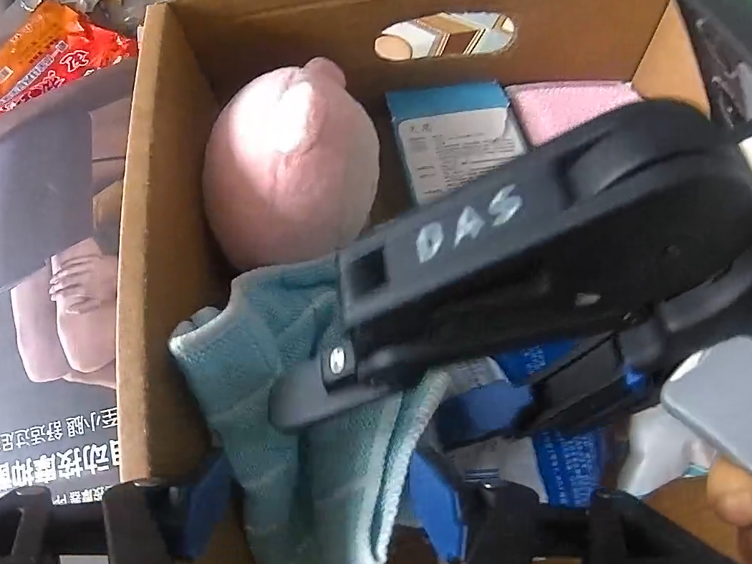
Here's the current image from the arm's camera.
If this photo were printed and then turned round through a half circle, which side would the cardboard box located at (142, 239) be on, left or right?
right
To set a cup down as far from the pink cloth located at (571, 105) as possible, which side of the image should it go on, left or right?
left
In this photo, which edge of the printed poster faces toward the pink plush toy: right or left?
right
With y measured downward from the top of the image, whose center has the lower y number, the pink plush toy or the printed poster?
the pink plush toy
